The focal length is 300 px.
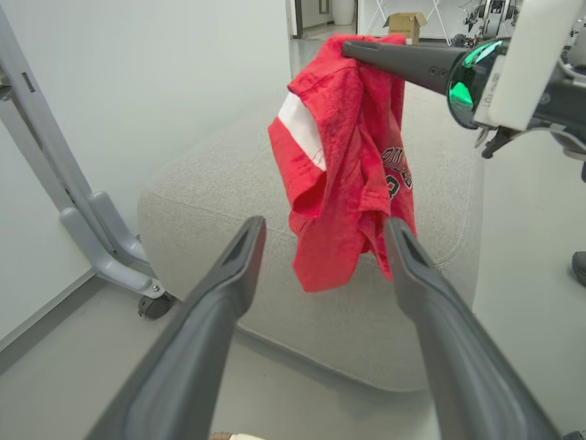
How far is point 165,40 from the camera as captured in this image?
0.76m

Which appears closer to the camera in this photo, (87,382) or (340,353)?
(340,353)

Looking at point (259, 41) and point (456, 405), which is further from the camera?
point (259, 41)

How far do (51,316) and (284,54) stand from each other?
1207 millimetres

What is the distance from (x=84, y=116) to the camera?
643 mm

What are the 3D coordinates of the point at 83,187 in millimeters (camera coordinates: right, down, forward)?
(-458, -71, 678)

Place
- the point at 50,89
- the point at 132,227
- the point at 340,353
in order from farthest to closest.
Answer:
the point at 132,227 > the point at 50,89 > the point at 340,353

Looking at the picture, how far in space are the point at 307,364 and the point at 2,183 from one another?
2.141 ft

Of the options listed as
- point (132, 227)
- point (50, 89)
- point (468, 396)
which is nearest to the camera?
point (468, 396)

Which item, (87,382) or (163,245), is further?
(87,382)

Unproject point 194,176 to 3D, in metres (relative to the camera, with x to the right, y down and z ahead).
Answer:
(-0.159, -0.072, 0.499)

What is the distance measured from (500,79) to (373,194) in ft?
0.34

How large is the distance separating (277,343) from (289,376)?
0.393ft

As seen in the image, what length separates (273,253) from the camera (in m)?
0.40

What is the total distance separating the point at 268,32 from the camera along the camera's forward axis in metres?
1.13

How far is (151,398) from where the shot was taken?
0.06m

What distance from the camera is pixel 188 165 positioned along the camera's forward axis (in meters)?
0.52

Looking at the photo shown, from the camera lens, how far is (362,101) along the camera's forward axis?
20.7 cm

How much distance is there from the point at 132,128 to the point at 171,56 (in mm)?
224

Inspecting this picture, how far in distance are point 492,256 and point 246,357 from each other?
676mm

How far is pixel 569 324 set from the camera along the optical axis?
592 mm

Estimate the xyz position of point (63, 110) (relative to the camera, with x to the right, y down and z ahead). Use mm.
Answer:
(-457, -219, 607)

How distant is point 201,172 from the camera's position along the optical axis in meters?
0.50
